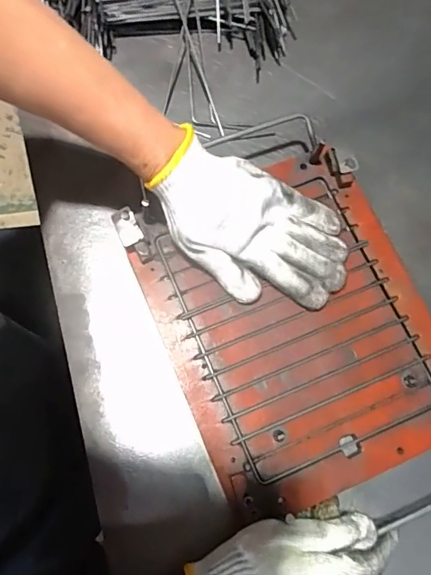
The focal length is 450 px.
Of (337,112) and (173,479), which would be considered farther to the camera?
(337,112)

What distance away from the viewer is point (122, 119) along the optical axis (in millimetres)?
331

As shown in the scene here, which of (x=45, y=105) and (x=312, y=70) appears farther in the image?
(x=312, y=70)

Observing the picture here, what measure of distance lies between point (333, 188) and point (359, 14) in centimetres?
25.3

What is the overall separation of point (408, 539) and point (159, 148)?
0.38 m

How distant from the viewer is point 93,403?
393 mm

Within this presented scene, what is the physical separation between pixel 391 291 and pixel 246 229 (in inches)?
6.07

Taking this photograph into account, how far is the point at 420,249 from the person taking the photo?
0.47m

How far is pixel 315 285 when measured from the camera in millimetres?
414

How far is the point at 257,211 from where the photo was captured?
0.39 m

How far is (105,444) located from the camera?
0.38 metres

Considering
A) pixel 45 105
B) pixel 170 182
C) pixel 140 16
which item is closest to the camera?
pixel 45 105

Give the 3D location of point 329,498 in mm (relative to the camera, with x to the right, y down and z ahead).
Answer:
(95, 176, 369)

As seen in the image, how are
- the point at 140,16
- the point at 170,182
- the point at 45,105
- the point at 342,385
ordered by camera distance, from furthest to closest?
1. the point at 140,16
2. the point at 342,385
3. the point at 170,182
4. the point at 45,105

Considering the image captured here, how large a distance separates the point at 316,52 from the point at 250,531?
505 millimetres

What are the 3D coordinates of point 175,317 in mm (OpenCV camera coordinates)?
(-37, 28, 408)

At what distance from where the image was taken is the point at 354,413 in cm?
39.5

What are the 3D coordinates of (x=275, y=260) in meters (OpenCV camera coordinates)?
(0.054, -0.023, 0.411)

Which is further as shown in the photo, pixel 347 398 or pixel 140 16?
pixel 140 16

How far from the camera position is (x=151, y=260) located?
419 mm

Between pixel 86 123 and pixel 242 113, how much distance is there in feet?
0.72

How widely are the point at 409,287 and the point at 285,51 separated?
29.9 cm

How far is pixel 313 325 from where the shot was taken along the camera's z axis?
1.369 ft
